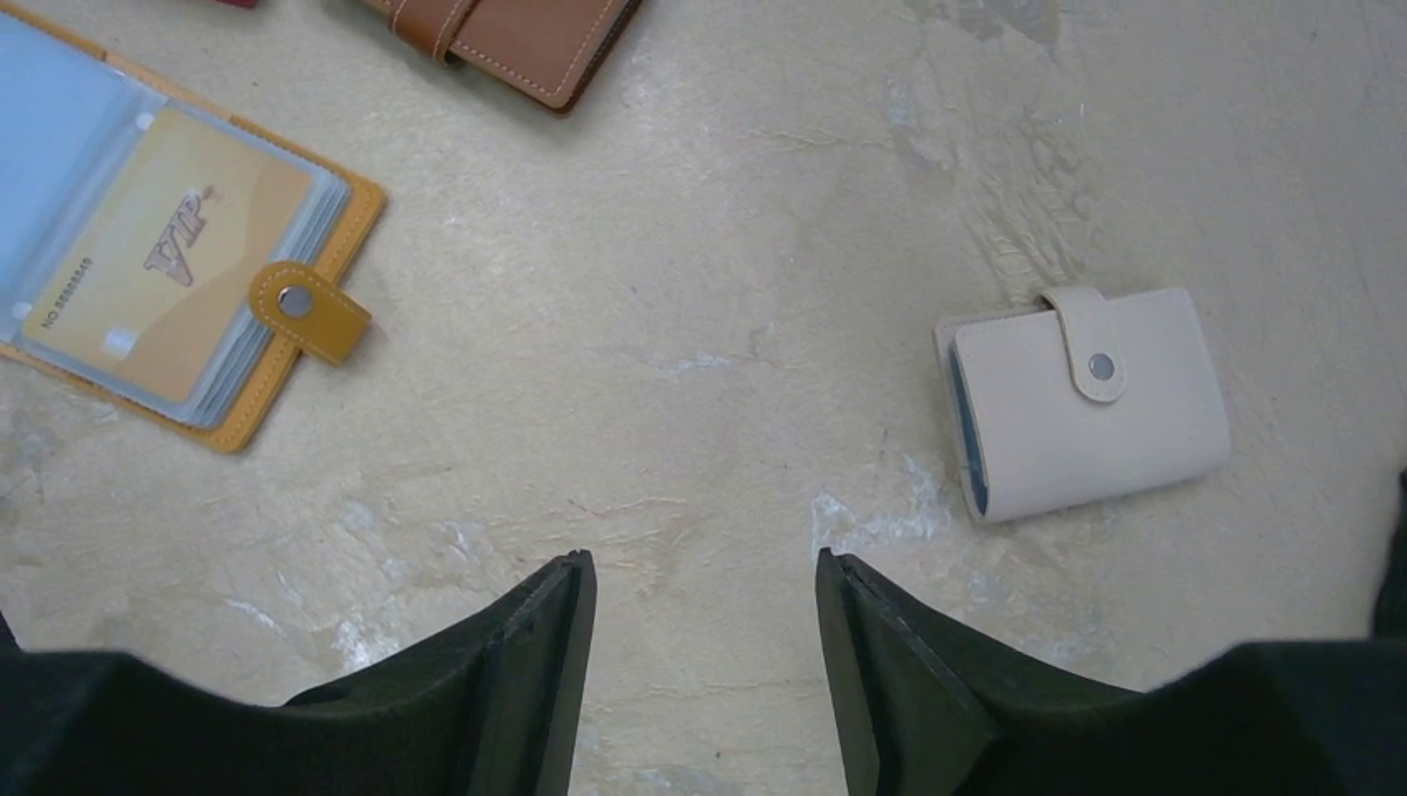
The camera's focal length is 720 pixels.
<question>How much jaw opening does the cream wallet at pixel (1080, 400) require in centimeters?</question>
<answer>Around 10.3 cm across.</answer>
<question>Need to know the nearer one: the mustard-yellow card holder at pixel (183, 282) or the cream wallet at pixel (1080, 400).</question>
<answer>The closer one is the mustard-yellow card holder.</answer>
